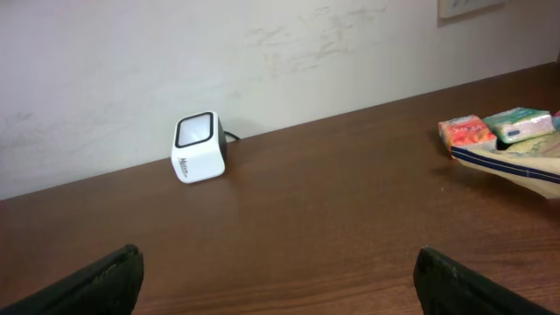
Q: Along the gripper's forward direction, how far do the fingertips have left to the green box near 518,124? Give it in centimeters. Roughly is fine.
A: In the pointing direction, the distance still to close between the jaws and the green box near 518,124 is 26 centimeters.
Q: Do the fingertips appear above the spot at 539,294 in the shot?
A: Yes.
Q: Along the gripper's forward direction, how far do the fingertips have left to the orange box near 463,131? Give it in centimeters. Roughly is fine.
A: In the pointing direction, the distance still to close between the jaws and the orange box near 463,131 is 30 centimeters.
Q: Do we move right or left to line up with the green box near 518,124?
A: To reach the green box near 518,124, the hand has to go right.
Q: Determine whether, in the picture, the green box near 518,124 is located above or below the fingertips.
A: In the picture, the green box near 518,124 is above the fingertips.
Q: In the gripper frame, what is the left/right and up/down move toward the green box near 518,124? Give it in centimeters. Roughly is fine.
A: The alignment correction needed for the green box near 518,124 in the gripper's own frame is 29 centimeters to the right and 4 centimeters down.
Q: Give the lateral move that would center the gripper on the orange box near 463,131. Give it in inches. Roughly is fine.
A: I need to move sideways to line up with the orange box near 463,131, and the move is 10 inches to the right.
